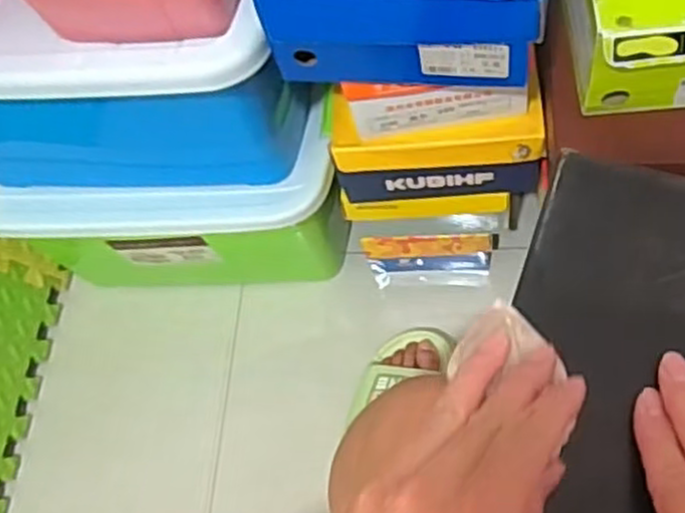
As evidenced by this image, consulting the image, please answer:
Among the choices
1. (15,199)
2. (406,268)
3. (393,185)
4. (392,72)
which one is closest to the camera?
(392,72)

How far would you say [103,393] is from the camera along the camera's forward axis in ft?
3.905

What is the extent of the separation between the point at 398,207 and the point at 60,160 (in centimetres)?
40.6

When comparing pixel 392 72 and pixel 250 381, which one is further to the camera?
pixel 250 381

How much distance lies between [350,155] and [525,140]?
16.8cm

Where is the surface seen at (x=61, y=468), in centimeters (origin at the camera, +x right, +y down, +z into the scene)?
(-37.7, 29.6, 116.8)

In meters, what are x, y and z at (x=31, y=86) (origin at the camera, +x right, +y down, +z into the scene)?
(-0.238, -0.136, 0.659)

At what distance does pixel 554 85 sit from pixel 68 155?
58.3 cm

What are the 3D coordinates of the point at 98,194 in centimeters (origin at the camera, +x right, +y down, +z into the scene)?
(-25.6, -7.0, 89.8)

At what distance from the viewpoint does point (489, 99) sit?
2.210ft

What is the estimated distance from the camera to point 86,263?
3.574 feet

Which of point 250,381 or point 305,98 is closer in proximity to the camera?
point 305,98

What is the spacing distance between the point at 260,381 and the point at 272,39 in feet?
1.663

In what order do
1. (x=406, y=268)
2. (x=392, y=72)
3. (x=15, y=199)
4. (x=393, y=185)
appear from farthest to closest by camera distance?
(x=406, y=268) > (x=15, y=199) > (x=393, y=185) > (x=392, y=72)

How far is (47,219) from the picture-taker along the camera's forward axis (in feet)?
2.946

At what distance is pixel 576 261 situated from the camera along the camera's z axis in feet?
1.063

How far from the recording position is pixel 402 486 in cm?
25.0

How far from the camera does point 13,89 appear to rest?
2.171ft

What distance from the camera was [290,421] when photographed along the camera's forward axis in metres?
0.985

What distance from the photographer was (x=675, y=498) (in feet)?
0.833

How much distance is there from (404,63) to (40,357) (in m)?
0.678

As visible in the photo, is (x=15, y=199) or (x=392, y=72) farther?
(x=15, y=199)

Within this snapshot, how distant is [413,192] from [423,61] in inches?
8.53
